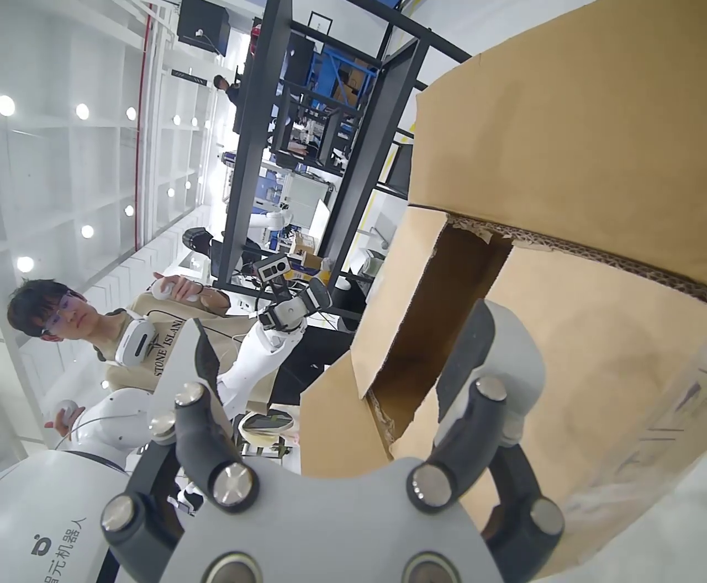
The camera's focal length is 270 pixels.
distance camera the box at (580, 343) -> Around 13.2 cm
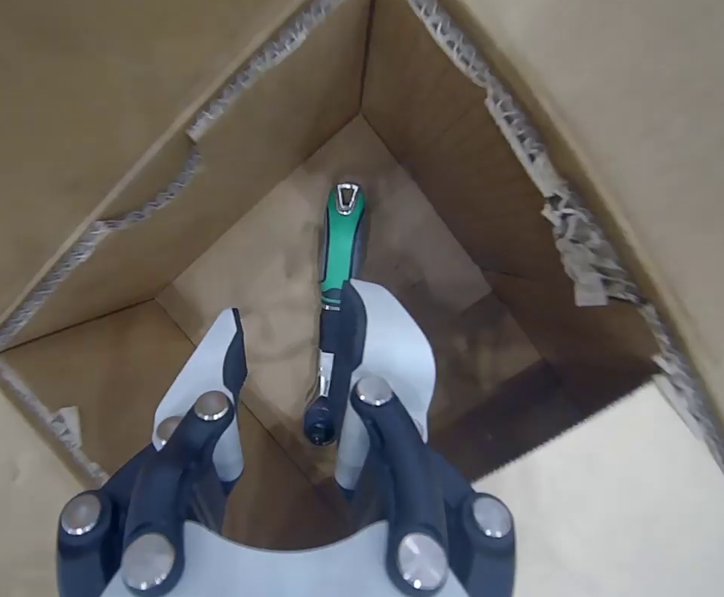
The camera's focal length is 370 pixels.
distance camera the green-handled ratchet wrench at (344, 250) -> Around 26.0 cm
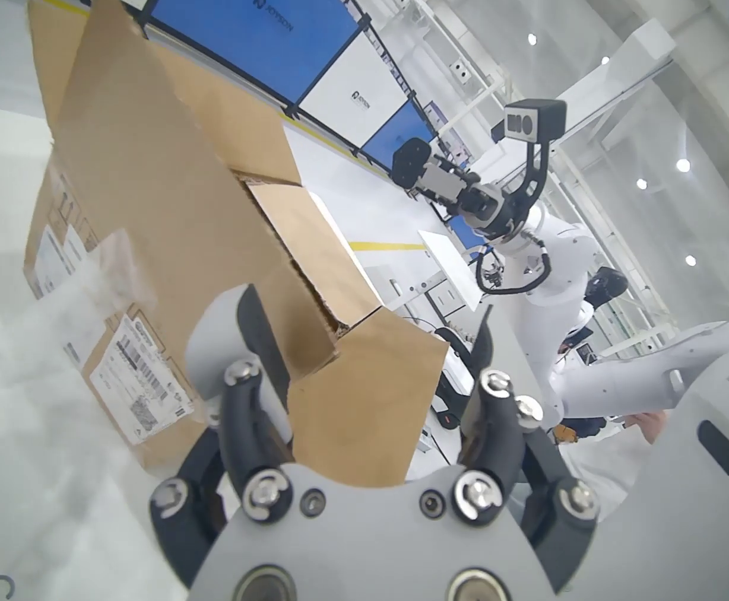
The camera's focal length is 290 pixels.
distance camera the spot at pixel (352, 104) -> Around 318.8 cm
